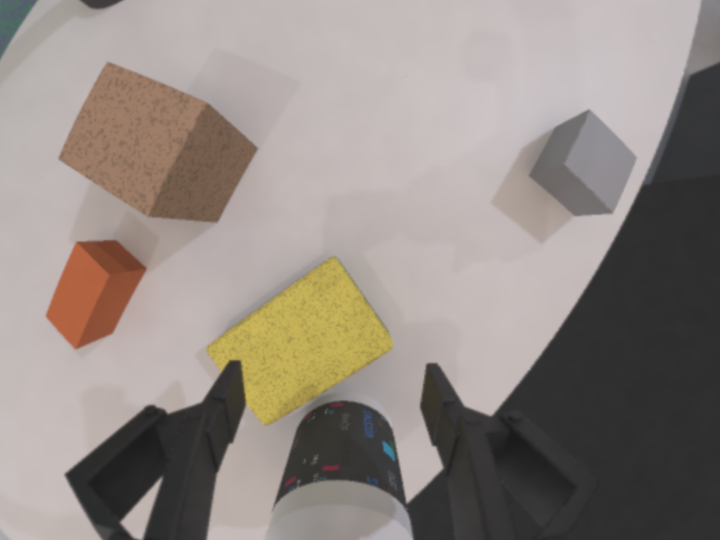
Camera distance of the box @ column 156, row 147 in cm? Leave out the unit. 14
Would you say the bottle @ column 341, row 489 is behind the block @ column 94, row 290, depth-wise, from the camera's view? No.
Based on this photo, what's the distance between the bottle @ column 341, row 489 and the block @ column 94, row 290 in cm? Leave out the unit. 19
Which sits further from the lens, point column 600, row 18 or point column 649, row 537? point column 649, row 537
